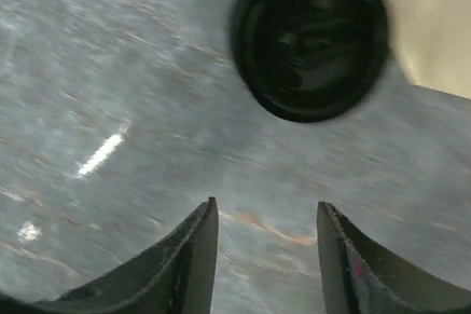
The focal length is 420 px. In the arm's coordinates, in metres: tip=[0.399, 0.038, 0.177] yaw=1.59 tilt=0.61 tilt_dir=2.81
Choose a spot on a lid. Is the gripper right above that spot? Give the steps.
Lid: at (309, 18)
Spot straight below the gripper: (215, 121)
Error right in the image ~ 0.051 m
Error up in the image ~ 0.068 m
Image right, in the arm's axes = (cos(yaw), sin(yaw)) = (cos(1.59), sin(1.59)) = (-0.019, 1.000)
Image up, in the arm's axes = (-sin(yaw), cos(yaw)) = (-1.000, -0.019)
Move = error right * image right + error up * image up = 0.051 * (-0.019, 1.000) + 0.068 * (-1.000, -0.019) = (-0.069, 0.050) m
New position = tip + move = (0.399, 0.038) + (-0.069, 0.050) = (0.330, 0.088) m
Length of the move = sqrt((-0.069)**2 + 0.050**2) = 0.085 m
Lined up (within 0.02 m)? 0.085 >= 0.02, so no
